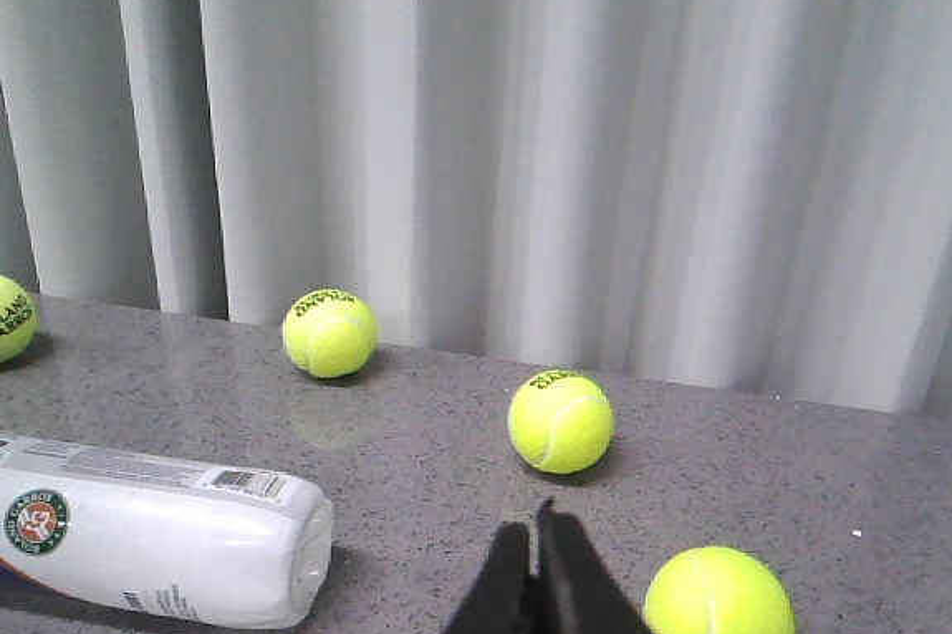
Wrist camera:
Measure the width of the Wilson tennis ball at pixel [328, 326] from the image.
2.6 inches

